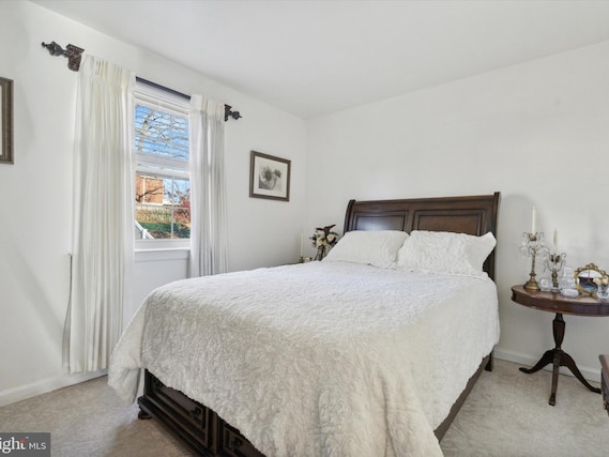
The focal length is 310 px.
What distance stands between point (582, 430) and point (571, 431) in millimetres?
77

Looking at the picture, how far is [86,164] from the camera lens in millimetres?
2328

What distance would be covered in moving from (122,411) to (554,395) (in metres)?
2.80

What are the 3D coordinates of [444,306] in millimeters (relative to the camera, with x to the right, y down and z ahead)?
(710, 394, 1506)

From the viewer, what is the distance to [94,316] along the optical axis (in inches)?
92.8

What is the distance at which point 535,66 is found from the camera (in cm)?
254

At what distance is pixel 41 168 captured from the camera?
2208 mm

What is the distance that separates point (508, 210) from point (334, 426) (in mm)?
2577

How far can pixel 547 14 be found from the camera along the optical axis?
6.56 feet

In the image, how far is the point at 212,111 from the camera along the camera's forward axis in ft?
10.2

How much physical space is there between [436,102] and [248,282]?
8.66 feet

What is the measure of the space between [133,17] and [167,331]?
2195mm

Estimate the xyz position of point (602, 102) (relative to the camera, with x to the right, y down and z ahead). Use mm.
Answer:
(2314, -981, 2259)

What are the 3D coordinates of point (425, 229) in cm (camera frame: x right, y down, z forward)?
(122, 1, 300)

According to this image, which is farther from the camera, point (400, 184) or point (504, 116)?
point (400, 184)

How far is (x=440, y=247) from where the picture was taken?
2.51m

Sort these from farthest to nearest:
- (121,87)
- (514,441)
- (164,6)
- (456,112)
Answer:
(456,112), (121,87), (164,6), (514,441)

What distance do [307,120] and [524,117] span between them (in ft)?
8.51

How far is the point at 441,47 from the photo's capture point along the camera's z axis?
7.98 ft

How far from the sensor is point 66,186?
91.3 inches

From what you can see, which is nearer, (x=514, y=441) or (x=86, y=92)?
(x=514, y=441)

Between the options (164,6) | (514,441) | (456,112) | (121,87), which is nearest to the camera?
(514,441)

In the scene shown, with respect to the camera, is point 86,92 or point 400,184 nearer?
point 86,92
